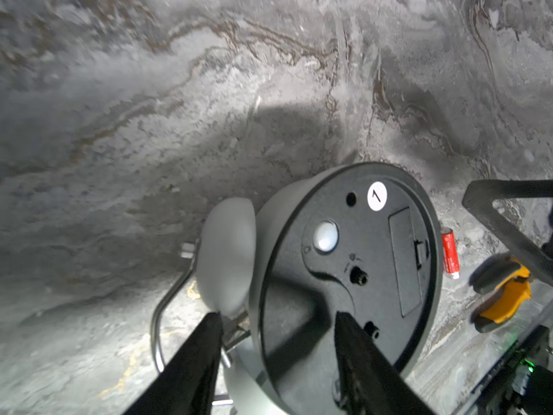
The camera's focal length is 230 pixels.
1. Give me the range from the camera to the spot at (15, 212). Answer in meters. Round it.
0.10m.
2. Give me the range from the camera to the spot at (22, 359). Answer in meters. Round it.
0.10m.
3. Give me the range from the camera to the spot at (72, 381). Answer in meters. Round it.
0.11m.
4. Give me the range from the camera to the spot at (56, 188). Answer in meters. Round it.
0.10m.
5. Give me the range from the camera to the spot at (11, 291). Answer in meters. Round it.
0.10m.
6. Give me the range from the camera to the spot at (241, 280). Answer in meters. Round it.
0.09m.
